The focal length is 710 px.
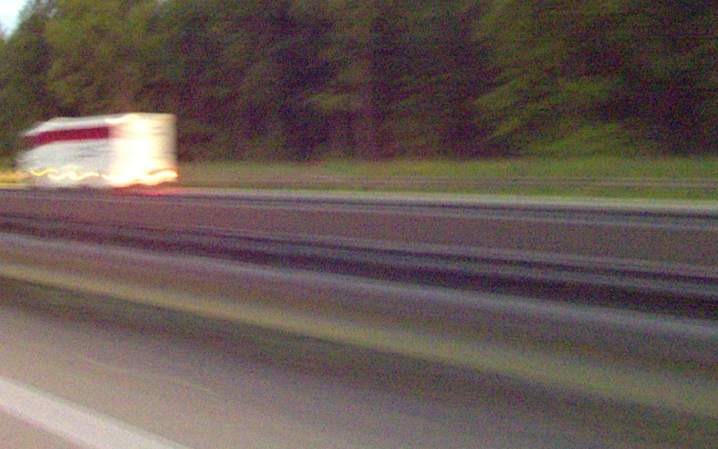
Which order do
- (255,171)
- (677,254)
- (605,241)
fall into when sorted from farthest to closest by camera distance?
(255,171) > (605,241) > (677,254)

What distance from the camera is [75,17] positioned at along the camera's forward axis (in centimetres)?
5720

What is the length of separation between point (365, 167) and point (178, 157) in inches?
613

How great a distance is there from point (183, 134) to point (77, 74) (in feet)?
110

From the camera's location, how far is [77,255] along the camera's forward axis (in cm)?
1116

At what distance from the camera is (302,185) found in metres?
38.0

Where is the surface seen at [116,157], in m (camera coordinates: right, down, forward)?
(-12.33, -3.24, 34.76)

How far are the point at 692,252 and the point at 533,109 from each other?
3874 cm

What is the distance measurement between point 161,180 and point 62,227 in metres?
27.0

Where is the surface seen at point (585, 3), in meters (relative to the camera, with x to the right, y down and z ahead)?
(10.60, -10.20, 34.55)

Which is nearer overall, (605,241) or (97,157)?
(605,241)

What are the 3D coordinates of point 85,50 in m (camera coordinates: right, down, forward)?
(-23.26, -14.27, 56.95)

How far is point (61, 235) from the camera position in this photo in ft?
29.1

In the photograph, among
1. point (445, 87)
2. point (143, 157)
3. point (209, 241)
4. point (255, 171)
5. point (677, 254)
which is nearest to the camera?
point (677, 254)

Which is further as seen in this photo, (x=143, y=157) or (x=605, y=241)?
(x=143, y=157)

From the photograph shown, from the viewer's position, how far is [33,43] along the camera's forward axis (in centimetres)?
6202

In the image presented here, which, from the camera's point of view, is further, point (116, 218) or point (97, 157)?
point (97, 157)

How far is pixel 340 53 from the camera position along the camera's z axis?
48591mm

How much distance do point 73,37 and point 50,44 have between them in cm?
801

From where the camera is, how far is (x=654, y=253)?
3336mm

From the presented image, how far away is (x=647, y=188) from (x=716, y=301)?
84.4 ft

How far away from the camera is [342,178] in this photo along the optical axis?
1530 inches

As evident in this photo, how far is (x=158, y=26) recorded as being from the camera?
192 feet
